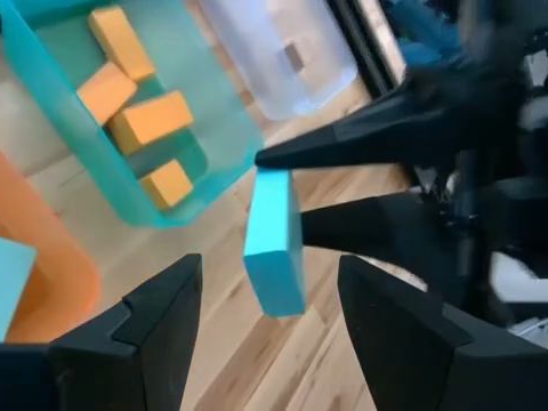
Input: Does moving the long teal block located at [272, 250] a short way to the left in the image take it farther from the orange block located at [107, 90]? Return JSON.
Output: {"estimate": "no"}
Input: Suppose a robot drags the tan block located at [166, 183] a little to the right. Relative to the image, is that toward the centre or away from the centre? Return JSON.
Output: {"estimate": "toward the centre"}
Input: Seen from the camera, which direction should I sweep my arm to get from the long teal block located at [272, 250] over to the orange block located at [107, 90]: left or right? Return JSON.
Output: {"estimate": "left"}
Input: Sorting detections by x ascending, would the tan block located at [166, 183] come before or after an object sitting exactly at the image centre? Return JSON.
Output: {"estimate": "before"}
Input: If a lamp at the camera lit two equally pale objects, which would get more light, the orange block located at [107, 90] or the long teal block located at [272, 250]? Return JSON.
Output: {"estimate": "the long teal block"}
